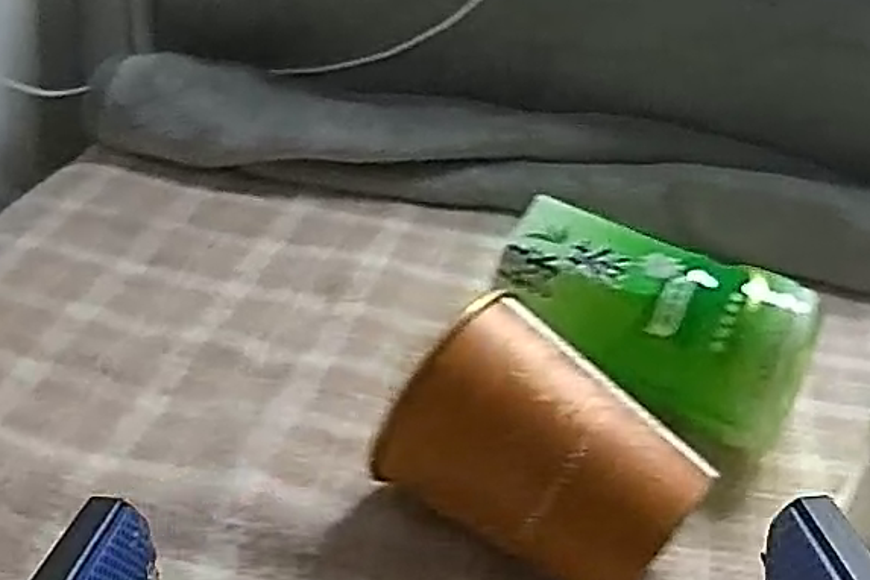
Input: After a pan to centre the bright green bottle at (702, 340) that stops halfway, on which side of centre does the bright green bottle at (702, 340) remain, left or right?
Output: Right.
Input: If the wrist rolled 180 degrees so the camera is upside down, would the bright green bottle at (702, 340) show up to the left or right of the orange cup?
Output: Left.
